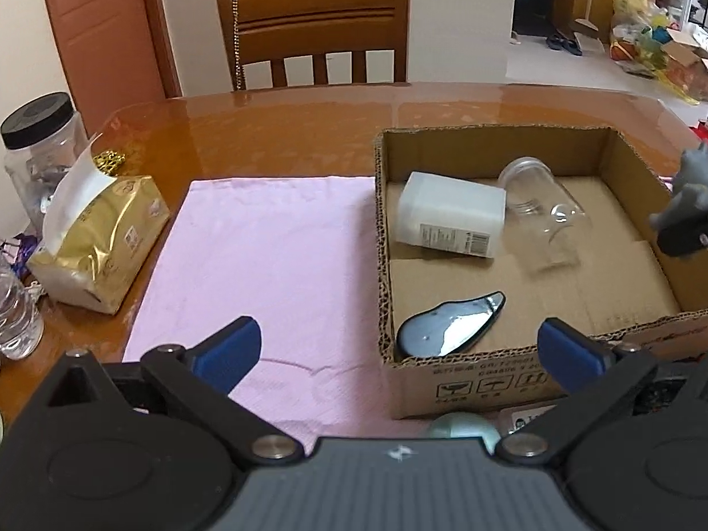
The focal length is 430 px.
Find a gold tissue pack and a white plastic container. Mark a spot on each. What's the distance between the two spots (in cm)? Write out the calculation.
Gold tissue pack: pixel (96, 235), depth ≈ 29.8 cm
White plastic container: pixel (450, 215), depth ≈ 32.3 cm
Gap in the image plane ≈ 29.9 cm
Depth gap = 32.3 − 29.8 = 2.5 cm
Distance = √(gap in the image plane² + depth gap²) = √(29.9² + 2.5²) = 30.0 cm
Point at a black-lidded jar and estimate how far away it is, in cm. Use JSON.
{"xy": [42, 155], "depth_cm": 30.6}
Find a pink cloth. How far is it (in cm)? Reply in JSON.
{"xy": [267, 247], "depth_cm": 36.9}
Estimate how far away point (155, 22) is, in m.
1.707
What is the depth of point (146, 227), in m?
0.354
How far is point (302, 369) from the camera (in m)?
0.280
